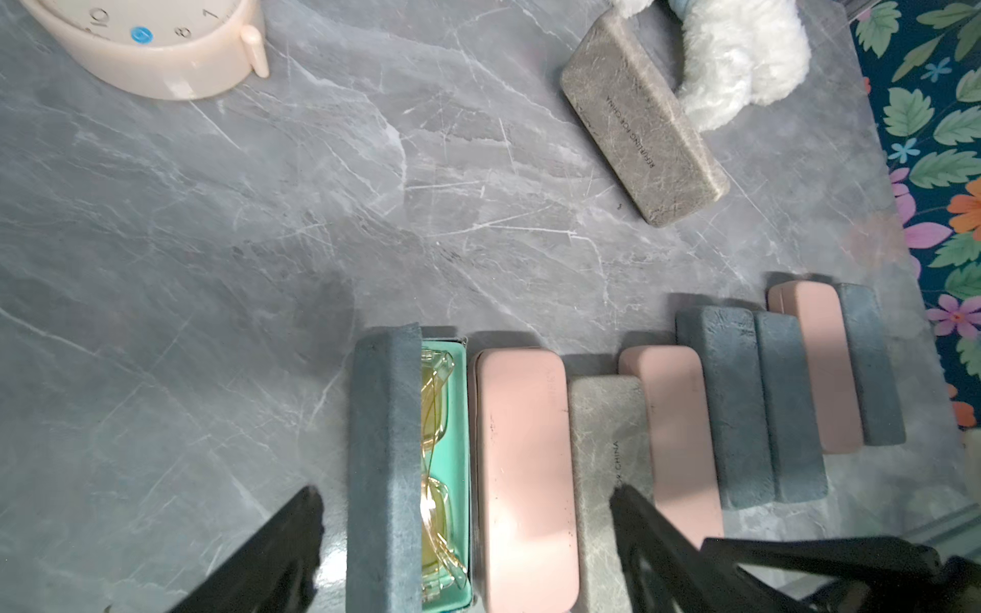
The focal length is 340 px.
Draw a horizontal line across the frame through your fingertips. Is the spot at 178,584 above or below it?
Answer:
Below.
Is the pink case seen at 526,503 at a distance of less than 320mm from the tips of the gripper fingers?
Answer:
Yes.
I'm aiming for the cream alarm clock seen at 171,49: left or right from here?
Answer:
Left.
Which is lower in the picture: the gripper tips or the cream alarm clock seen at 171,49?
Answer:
The gripper tips.
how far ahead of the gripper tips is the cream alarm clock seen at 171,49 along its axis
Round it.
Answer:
Approximately 19cm.
